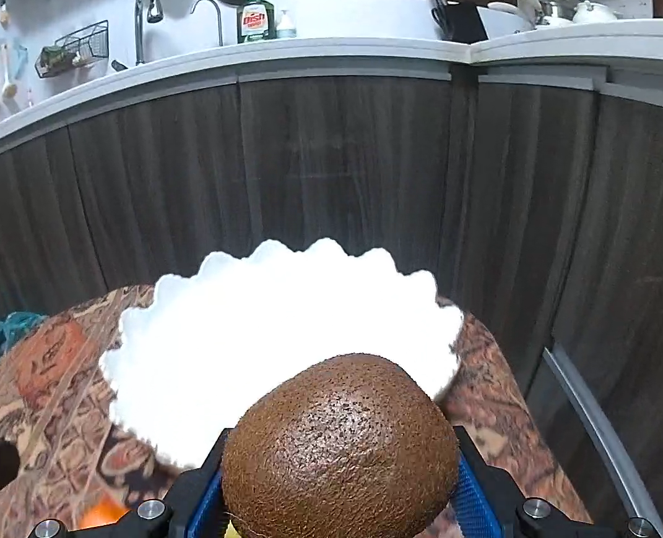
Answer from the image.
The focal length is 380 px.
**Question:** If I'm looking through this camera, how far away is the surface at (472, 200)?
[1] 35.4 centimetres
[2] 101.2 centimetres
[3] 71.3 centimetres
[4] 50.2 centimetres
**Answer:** [3]

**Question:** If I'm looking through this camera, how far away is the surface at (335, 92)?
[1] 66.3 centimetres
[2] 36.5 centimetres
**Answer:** [1]

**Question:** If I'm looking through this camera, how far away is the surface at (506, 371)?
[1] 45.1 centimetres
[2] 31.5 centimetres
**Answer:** [2]

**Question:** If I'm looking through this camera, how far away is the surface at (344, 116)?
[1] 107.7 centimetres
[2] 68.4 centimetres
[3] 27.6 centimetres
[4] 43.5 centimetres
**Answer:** [2]

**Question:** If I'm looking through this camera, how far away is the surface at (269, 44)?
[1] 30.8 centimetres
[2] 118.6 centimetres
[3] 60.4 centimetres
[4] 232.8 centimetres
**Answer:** [3]

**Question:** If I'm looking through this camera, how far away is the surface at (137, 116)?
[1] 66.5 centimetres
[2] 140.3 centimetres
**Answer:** [1]

